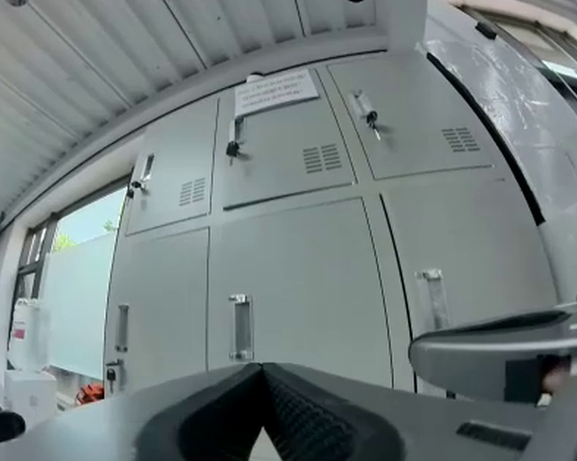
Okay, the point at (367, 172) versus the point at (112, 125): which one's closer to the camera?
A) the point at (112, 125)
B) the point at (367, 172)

B

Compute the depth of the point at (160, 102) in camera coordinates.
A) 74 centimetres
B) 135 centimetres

B

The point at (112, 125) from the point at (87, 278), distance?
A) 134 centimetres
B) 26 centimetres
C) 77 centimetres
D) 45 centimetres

A

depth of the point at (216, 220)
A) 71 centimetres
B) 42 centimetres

B

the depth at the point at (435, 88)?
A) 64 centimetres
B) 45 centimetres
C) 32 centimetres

B

